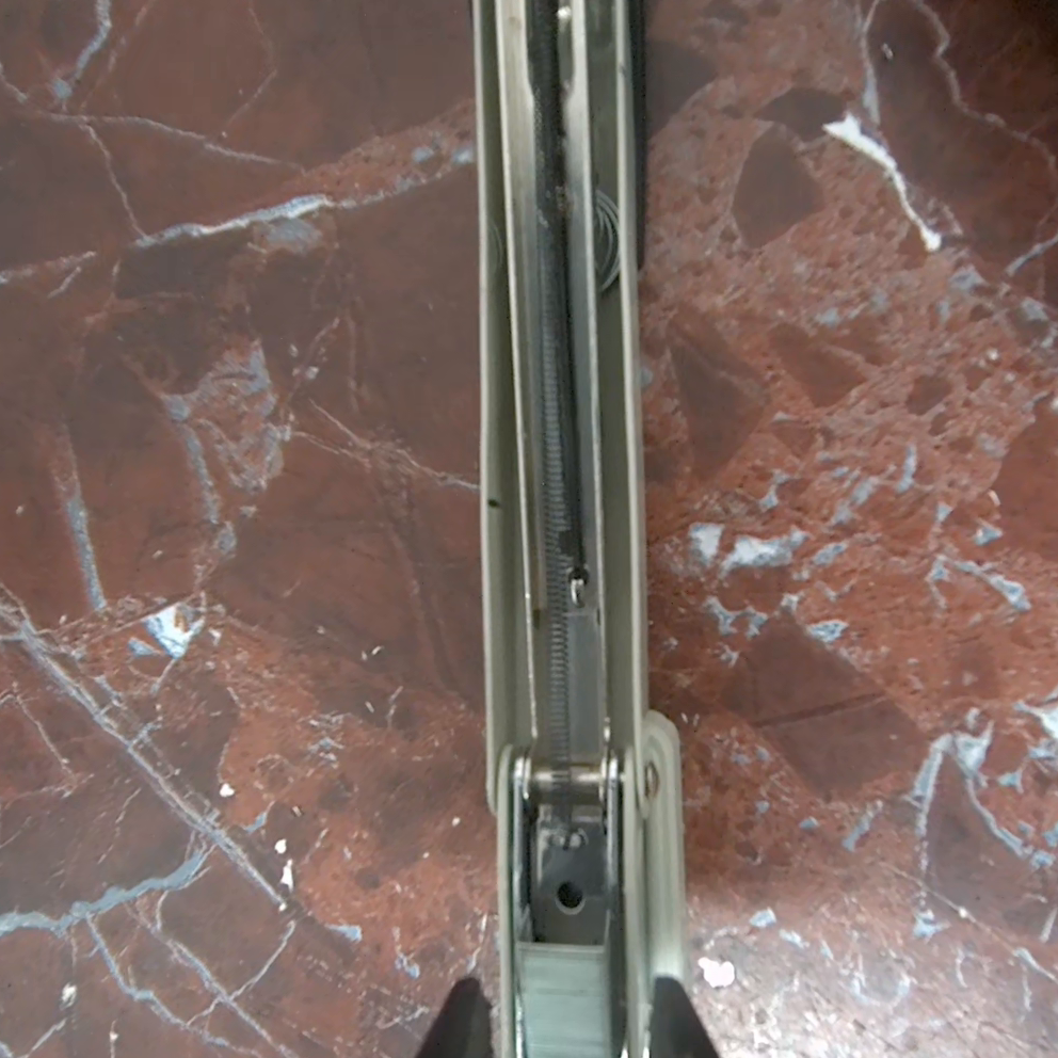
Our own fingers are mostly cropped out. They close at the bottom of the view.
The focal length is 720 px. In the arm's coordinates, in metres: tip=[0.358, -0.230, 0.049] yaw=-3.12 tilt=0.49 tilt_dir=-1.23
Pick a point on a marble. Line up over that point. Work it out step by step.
Marble: at (10, 267)
Going straight down, the gripper lands at: (567, 1001)
Error right in the picture ≈ -0.122 m
Error up in the picture ≈ 0.120 m
Picture right, in the arm's axes = (cos(yaw), sin(yaw)) = (cos(-3.12), sin(-3.12)) = (-1.000, -0.022)
Picture up, in the arm's axes = (-sin(yaw), cos(yaw)) = (0.022, -1.000)
Move = error right · picture right + error up · picture up = -0.122 · (-1.000, -0.022) + 0.120 · (0.022, -1.000) = (0.125, -0.117) m
New position = tip + move = (0.358, -0.230) + (0.125, -0.117) = (0.483, -0.347) m
Length of the move = √(0.125² + (-0.117)²) = 0.171 m
Lined up before the move (within 0.02 m)? 0.171 ≥ 0.02, so no
